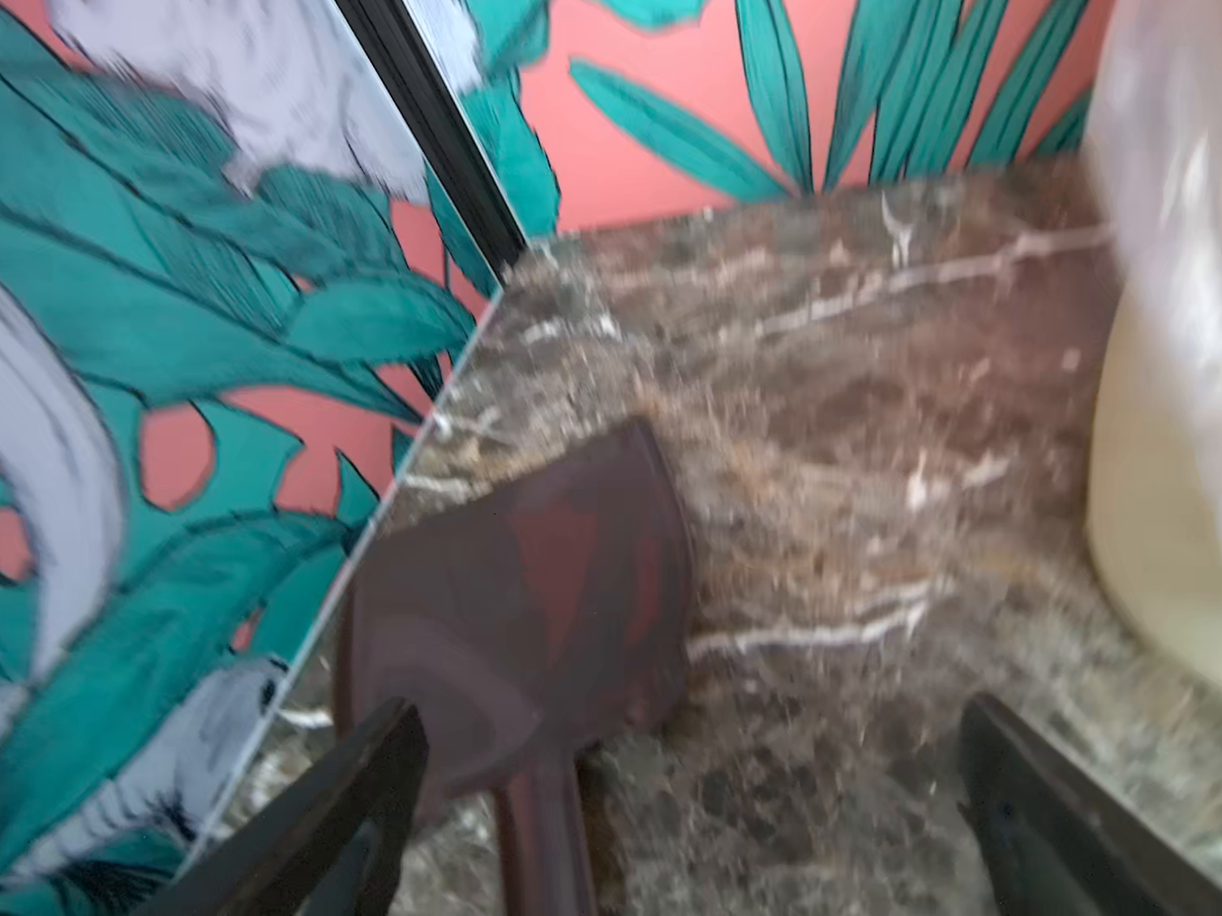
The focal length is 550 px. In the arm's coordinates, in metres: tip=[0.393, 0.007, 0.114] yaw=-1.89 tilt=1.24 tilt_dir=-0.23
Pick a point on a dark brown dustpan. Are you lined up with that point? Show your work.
Dark brown dustpan: pixel (520, 606)
Where the gripper would land, going straight down: (770, 840)
Gap right in the image ≈ -0.105 m
Gap up in the image ≈ 0.085 m
Image right, in the arm's axes = (cos(yaw), sin(yaw)) = (cos(-1.89), sin(-1.89)) = (-0.314, -0.949)
Image up, in the arm's axes = (-sin(yaw), cos(yaw)) = (0.949, -0.314)
Move = gap right · image right + gap up · image up = -0.105 · (-0.314, -0.949) + 0.085 · (0.949, -0.314) = (0.114, 0.073) m
Goal = tip + move = (0.393, 0.007) + (0.114, 0.073) = (0.507, 0.080) m
Distance to move = √(0.114² + 0.073²) = 0.135 m
Lined up (within 0.02 m)? 0.135 ≥ 0.02, so no
